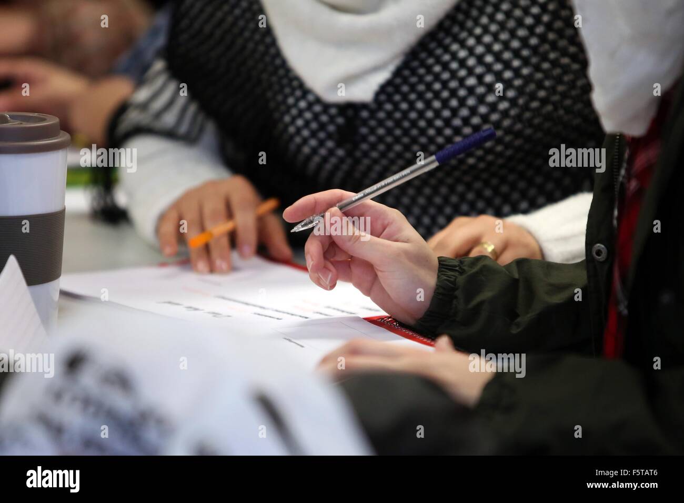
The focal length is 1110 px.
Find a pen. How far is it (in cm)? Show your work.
Position in the image: (405, 174)
Opposite edges: (292, 230), (495, 131)
Apparent size = √((495 − 292)² + (230 − 131)²) = 226 px
True size ≈ 13.5 cm
Depth = focal length × true size / apparent size = 1110 × 13.5 / 226 = 66.3 cm
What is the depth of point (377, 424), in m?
0.522
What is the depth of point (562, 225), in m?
0.759
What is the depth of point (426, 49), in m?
0.838
